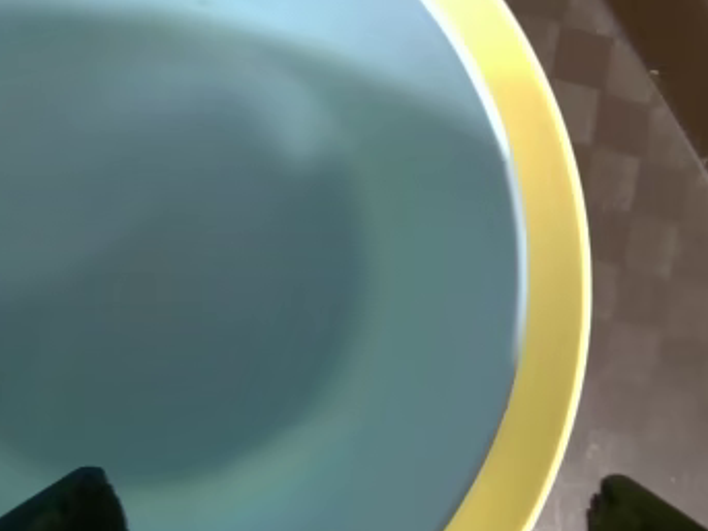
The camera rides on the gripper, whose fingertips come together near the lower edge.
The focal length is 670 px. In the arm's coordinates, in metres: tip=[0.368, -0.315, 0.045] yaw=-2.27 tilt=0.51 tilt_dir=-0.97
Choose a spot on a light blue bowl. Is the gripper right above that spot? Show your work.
Light blue bowl: at (102, 207)
Going straight down, the gripper lands at: (315, 435)
Error right in the picture ≈ -0.045 m
Error up in the picture ≈ 0.047 m
Picture right, in the arm's axes = (cos(yaw), sin(yaw)) = (cos(-2.27), sin(-2.27)) = (-0.644, -0.765)
Picture up, in the arm's axes = (-sin(yaw), cos(yaw)) = (0.765, -0.644)
Move = error right × picture right + error up × picture up = -0.045 × (-0.644, -0.765) + 0.047 × (0.765, -0.644) = (0.065, 0.004) m
Target = tip + move = (0.368, -0.315) + (0.065, 0.004) = (0.433, -0.311) m
Distance to move = √(0.065² + 0.004²) = 0.065 m
Lined up (within 0.02 m)? 0.065 ≥ 0.02, so no
